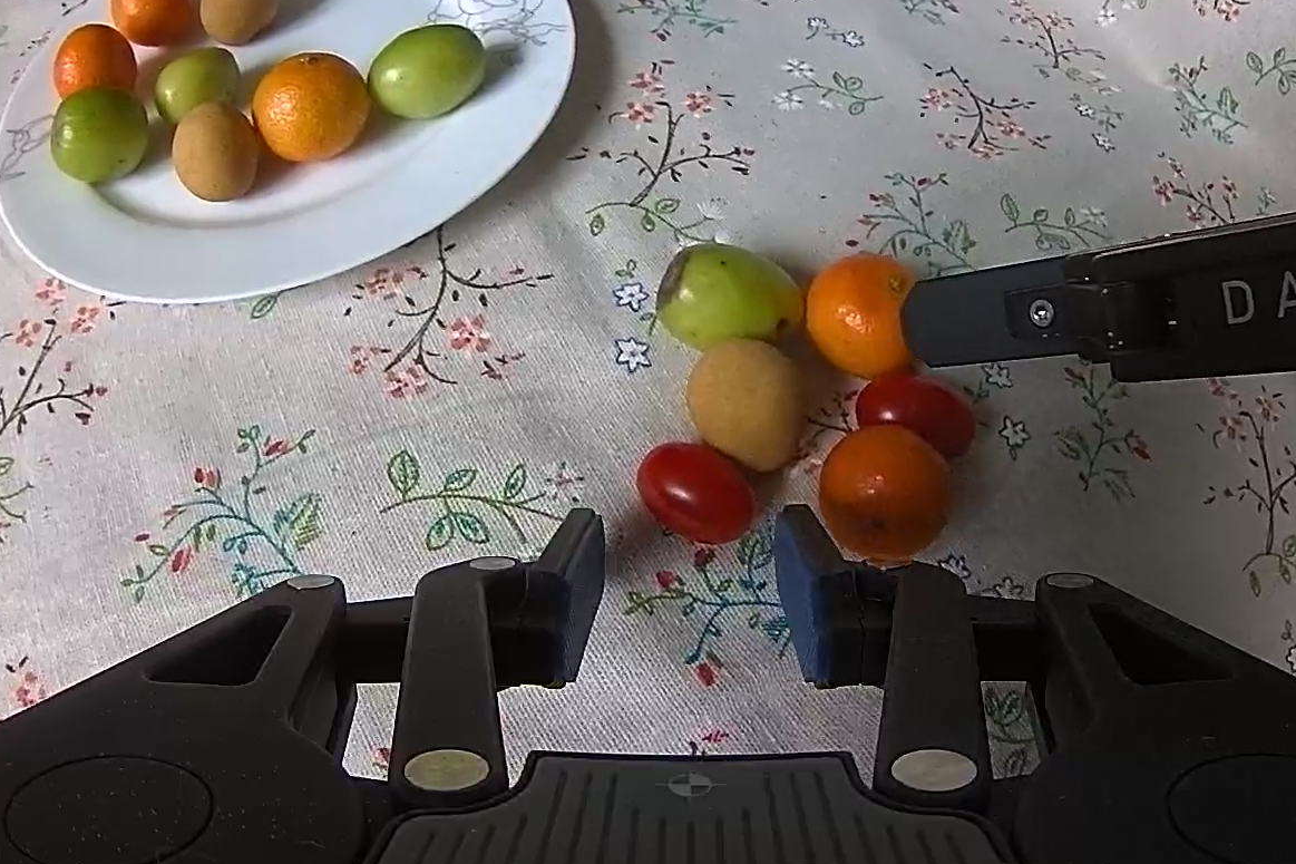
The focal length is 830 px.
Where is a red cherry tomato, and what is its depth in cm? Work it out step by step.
Position in the image: (693, 491)
Edge pixels: (640, 464), (752, 520)
Size in pixels = √((752 - 640)² + (520 - 464)²) = 125 px
Real size ≈ 2.8 cm
Distance from the camera = focal length × real size / size in pixels = 830 × 2.8 / 125 = 18.6 cm
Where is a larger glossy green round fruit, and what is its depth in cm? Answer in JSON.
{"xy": [99, 128], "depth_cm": 19.4}
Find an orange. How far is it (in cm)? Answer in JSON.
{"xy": [310, 103], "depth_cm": 21.0}
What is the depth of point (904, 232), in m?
0.251
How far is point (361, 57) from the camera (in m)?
0.259
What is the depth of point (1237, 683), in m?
0.062
